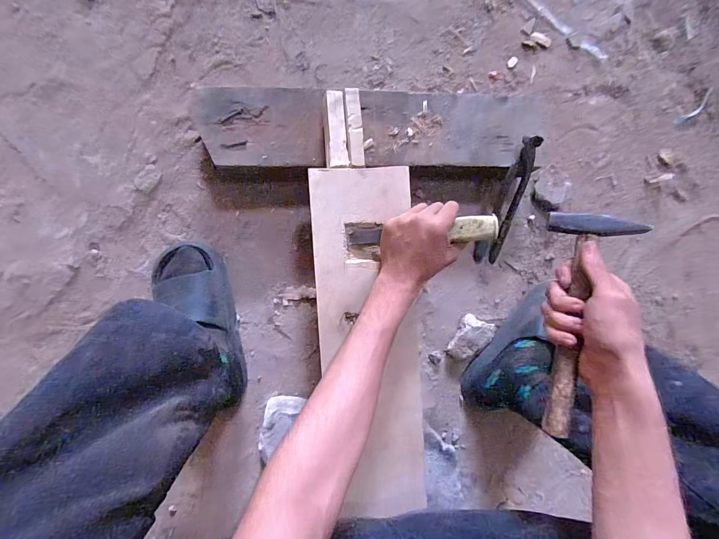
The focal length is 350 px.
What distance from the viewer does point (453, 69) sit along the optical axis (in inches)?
24.29

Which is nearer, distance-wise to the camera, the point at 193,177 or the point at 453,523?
the point at 453,523

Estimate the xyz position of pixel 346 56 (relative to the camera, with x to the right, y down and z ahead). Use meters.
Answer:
(-0.022, -0.354, 0.584)

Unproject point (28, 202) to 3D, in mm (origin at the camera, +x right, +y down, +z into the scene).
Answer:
(-472, -95, 501)

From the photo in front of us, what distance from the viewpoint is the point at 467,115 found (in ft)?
1.76

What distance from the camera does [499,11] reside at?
2.038 ft

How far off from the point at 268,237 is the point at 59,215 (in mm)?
294

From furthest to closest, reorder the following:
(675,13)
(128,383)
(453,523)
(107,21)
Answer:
(675,13)
(107,21)
(453,523)
(128,383)

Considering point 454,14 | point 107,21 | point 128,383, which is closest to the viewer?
point 128,383

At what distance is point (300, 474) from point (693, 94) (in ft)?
3.11

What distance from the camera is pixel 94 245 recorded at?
1.733 feet

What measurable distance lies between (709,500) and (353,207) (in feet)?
1.52

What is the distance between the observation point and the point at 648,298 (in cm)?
66.1

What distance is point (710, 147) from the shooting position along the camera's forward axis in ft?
2.21

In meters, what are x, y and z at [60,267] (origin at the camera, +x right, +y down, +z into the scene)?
(-0.442, -0.003, 0.519)

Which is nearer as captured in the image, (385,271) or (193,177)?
(385,271)

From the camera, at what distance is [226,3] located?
55.4 centimetres

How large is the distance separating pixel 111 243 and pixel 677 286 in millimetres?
1000

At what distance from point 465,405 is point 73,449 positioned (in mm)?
555

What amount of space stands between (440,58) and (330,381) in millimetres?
573

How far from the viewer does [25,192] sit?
0.50 m

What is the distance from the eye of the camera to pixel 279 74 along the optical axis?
563 mm
